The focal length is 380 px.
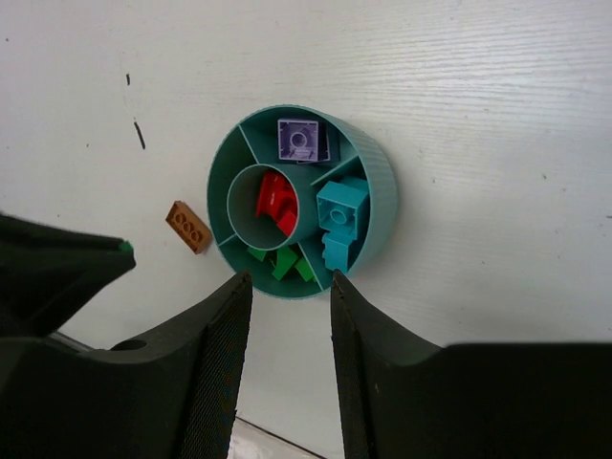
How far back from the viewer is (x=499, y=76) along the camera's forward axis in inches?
11.40

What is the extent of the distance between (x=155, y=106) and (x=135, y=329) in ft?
1.03

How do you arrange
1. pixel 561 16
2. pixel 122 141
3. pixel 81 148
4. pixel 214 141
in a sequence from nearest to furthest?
pixel 561 16
pixel 214 141
pixel 122 141
pixel 81 148

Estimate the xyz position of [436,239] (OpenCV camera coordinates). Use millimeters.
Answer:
(114, 4, 328)

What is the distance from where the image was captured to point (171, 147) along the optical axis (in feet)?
1.52

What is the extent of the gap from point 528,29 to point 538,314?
220mm

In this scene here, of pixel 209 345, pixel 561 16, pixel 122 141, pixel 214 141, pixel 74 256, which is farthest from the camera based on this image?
pixel 122 141

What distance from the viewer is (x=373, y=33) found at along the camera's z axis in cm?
33.0

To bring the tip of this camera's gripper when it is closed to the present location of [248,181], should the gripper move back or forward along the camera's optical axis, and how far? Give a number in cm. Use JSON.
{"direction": "forward", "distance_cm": 13.6}

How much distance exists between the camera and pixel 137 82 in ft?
1.56

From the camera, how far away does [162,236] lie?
0.49 meters

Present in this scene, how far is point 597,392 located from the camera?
3.2 centimetres

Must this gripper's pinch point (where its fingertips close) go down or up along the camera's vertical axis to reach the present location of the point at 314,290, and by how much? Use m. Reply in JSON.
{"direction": "down", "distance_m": 0.027}

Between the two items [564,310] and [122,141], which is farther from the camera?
[122,141]

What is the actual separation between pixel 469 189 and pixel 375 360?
28.3 cm

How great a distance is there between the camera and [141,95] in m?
0.48

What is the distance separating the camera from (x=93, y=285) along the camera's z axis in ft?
0.85

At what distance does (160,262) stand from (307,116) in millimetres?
313

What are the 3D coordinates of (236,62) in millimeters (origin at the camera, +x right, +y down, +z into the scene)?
(-75, -186, 402)

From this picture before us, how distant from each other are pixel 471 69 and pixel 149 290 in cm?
46.4

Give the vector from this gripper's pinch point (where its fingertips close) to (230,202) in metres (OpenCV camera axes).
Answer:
(-0.050, -0.041, 0.132)

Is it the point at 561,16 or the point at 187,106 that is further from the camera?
the point at 187,106

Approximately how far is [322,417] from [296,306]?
127 millimetres

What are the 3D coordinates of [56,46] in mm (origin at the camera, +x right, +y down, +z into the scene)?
(-367, -278, 545)

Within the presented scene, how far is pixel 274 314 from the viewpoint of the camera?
1.382 ft

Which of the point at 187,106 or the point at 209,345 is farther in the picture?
the point at 187,106

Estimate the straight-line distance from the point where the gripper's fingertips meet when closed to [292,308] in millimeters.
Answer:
267
